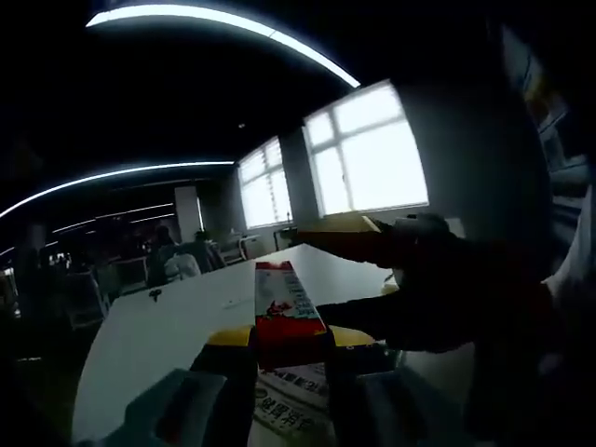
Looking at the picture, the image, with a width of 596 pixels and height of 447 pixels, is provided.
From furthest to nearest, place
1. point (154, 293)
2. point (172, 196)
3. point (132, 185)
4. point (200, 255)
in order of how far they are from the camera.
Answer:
point (172, 196), point (132, 185), point (200, 255), point (154, 293)

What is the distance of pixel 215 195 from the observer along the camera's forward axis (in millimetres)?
5721

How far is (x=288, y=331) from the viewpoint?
3.78 inches

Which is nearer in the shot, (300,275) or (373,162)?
(300,275)

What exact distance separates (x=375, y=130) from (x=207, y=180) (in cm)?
513.8

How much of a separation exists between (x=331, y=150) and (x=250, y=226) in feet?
9.568

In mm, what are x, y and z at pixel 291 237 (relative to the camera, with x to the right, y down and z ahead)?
(-69, -11, 3459)

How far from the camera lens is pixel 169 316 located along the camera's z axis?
19.23 inches

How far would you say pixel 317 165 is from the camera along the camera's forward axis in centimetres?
312.9

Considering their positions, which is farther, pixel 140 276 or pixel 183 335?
pixel 140 276

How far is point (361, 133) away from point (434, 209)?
1.415m

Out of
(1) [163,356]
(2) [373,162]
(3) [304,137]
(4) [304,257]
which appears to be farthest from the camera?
(3) [304,137]

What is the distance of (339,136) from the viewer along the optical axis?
8.647ft

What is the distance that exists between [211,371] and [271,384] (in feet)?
0.436

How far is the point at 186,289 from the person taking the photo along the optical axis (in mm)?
778

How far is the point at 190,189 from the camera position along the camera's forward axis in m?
5.441

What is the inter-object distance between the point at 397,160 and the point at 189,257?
2.489m

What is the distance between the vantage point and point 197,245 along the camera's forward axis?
1522 millimetres

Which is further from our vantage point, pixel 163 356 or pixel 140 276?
pixel 140 276

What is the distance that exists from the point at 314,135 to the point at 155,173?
407.5 centimetres

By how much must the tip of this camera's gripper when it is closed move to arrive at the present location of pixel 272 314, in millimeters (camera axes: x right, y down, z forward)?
(-11, -4, -11)

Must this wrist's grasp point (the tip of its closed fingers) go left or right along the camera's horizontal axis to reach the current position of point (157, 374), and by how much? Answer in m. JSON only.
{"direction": "left", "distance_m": 0.241}

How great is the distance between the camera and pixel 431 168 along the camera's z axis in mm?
1768

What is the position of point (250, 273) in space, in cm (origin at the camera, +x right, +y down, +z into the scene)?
(-21.0, 17.0, 91.8)

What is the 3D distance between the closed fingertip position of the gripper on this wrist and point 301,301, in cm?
1.1

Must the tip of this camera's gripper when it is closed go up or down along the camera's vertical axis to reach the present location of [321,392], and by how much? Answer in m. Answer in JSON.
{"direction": "down", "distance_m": 0.091}

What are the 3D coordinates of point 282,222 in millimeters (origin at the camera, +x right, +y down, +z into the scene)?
(-250, -314, 3995)
